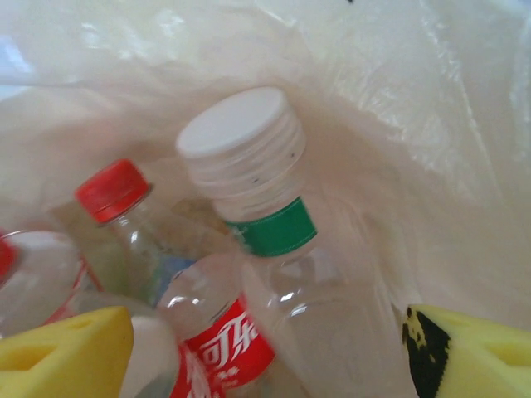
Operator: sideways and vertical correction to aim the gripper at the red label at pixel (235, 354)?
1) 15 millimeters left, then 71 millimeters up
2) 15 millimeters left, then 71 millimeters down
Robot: 2
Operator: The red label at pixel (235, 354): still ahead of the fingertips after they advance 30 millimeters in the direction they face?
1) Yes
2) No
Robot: 1
